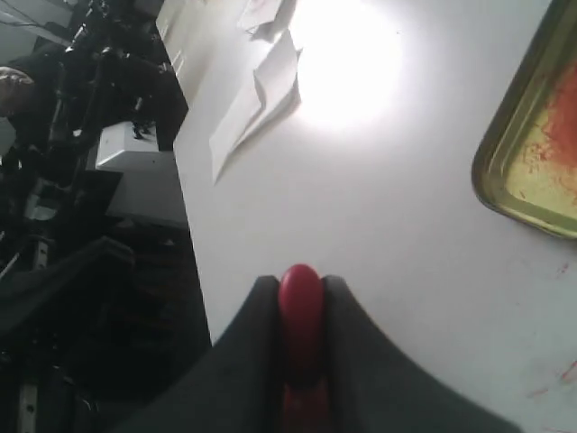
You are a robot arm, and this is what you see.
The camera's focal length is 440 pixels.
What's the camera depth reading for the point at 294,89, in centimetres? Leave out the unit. 47
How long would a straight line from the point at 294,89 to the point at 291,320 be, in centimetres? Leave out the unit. 40
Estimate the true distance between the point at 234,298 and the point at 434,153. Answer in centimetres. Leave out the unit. 23
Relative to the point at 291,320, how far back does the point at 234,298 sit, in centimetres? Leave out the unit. 31
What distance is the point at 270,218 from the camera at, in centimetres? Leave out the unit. 41
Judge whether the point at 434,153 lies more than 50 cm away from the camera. No
